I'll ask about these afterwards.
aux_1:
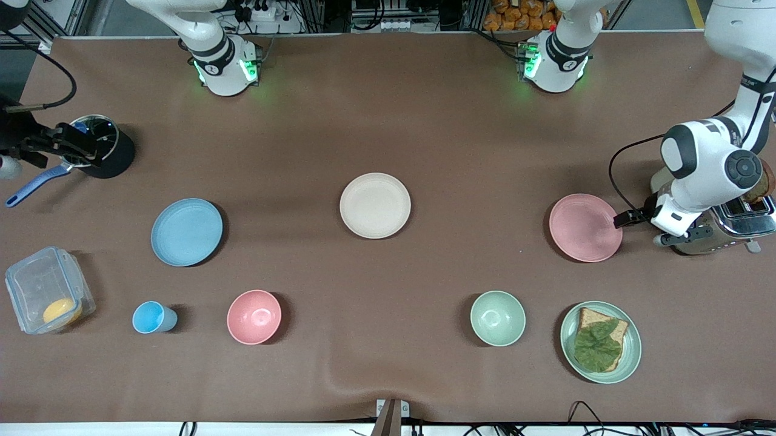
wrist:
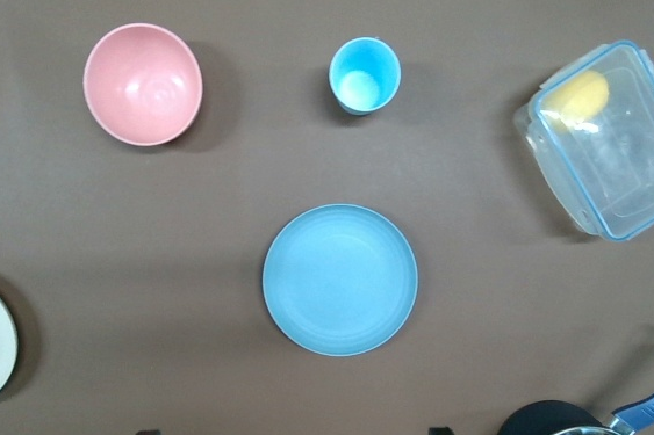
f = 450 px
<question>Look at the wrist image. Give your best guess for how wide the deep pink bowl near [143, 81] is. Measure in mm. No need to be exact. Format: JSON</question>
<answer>{"result_mm": 135}</answer>
